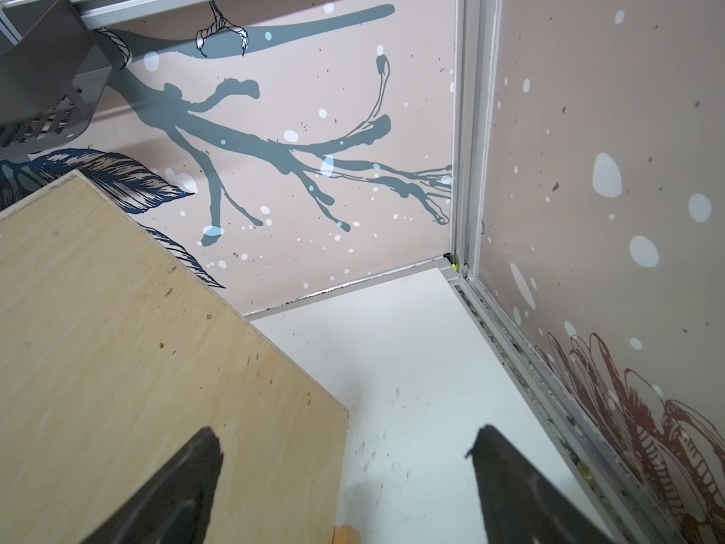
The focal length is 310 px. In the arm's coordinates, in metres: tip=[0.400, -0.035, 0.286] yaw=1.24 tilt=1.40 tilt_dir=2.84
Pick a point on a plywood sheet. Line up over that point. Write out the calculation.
Plywood sheet: at (79, 354)
Going straight down, the gripper lands: below the picture
Error right in the picture ≈ -0.141 m
Error up in the picture ≈ 0.054 m
Picture right, in the arm's axes = (cos(yaw), sin(yaw)) = (cos(1.24), sin(1.24)) = (0.325, 0.946)
Picture up, in the arm's axes = (-sin(yaw), cos(yaw)) = (-0.946, 0.325)
Move = error right · picture right + error up · picture up = -0.141 · (0.325, 0.946) + 0.054 · (-0.946, 0.325) = (-0.097, -0.116) m
Goal = tip + move = (0.400, -0.035) + (-0.097, -0.116) = (0.303, -0.151) m
Length of the move = √((-0.097)² + (-0.116)²) = 0.151 m
Lined up to begin with (within 0.02 m)? 0.151 ≥ 0.02, so no
